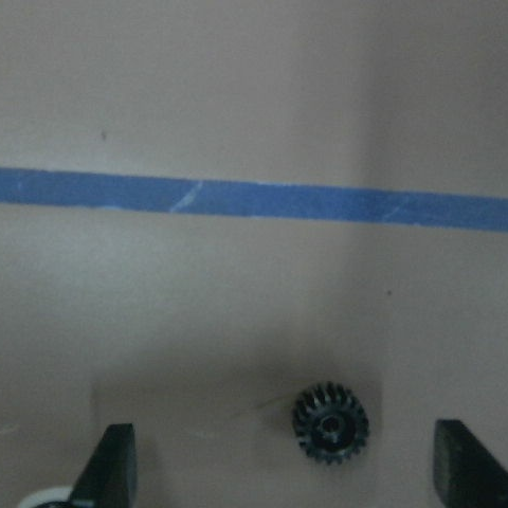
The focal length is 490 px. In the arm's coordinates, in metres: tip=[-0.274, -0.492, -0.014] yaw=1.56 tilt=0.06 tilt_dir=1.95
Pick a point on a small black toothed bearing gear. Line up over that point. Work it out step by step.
Small black toothed bearing gear: at (330, 424)
Where the gripper would land: (281, 431)
Gap right in the image ≈ 0.013 m
Gap up in the image ≈ 0.007 m
Image right, in the arm's axes = (cos(yaw), sin(yaw)) = (cos(1.56), sin(1.56)) = (0.011, 1.000)
Image up, in the arm's axes = (-sin(yaw), cos(yaw)) = (-1.000, 0.011)
Move = gap right × image right + gap up × image up = 0.013 × (0.011, 1.000) + 0.007 × (-1.000, 0.011) = (-0.007, 0.013) m
New position = tip + move = (-0.274, -0.492) + (-0.007, 0.013) = (-0.281, -0.479) m
Length of the move = √((-0.007)² + 0.013²) = 0.015 m
Already lined up (within 0.02 m)? 0.015 < 0.02, so yes
